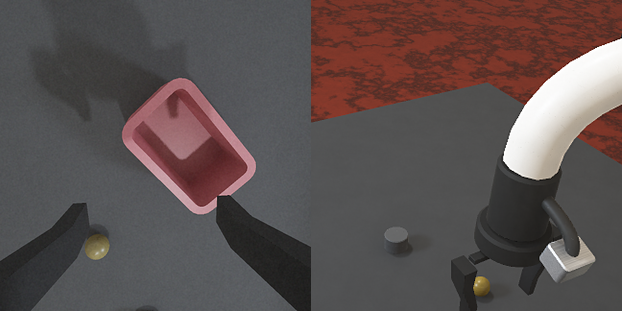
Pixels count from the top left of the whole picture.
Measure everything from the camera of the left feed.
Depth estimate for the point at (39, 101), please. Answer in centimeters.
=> About 21.4 centimeters
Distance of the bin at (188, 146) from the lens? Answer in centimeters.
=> About 23.5 centimeters
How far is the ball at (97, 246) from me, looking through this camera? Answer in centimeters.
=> About 23.7 centimeters
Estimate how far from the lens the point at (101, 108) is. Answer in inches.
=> About 8.7 inches
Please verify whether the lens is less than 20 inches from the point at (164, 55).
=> Yes
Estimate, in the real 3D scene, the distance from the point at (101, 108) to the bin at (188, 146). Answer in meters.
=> About 0.104 meters
